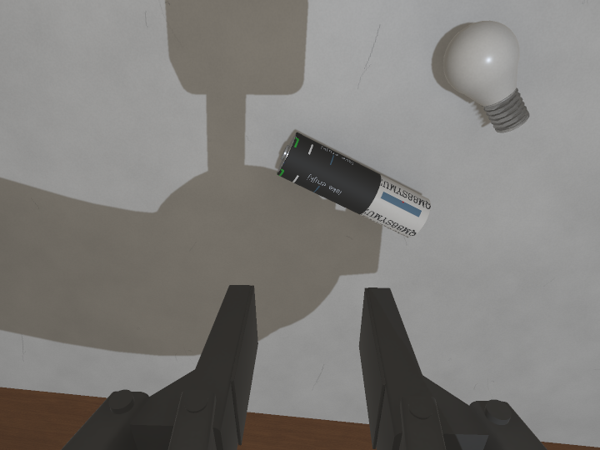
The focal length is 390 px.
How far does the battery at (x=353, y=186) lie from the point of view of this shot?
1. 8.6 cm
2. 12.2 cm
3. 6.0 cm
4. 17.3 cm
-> 4. 17.3 cm
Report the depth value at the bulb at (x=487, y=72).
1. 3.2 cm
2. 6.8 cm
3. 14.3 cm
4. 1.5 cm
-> 3. 14.3 cm
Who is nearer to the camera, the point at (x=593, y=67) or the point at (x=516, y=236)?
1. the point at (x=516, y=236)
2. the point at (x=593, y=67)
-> 2. the point at (x=593, y=67)
